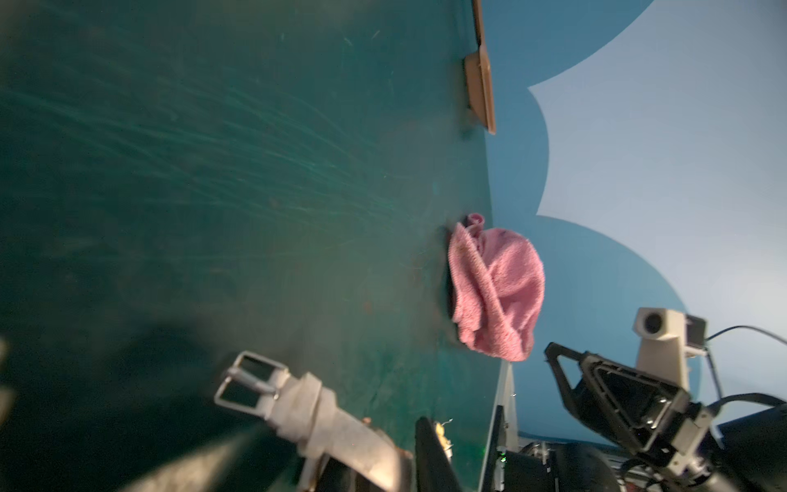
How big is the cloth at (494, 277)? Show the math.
Physical size: about 12.8 cm
Endpoints: (478, 350), (505, 229)
Apparent size = sqrt((505 - 478)^2 + (350 - 229)^2) = 124 px
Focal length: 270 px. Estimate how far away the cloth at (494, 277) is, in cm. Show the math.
Depth = focal length * physical size / apparent size = 270 * 12.8 / 124 = 27.9 cm
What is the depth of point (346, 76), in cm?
13.1
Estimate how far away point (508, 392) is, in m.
0.573
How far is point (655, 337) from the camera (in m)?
0.281
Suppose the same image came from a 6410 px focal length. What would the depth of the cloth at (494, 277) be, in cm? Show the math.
Depth = focal length * physical size / apparent size = 6410 * 12.8 / 124 = 661.7 cm
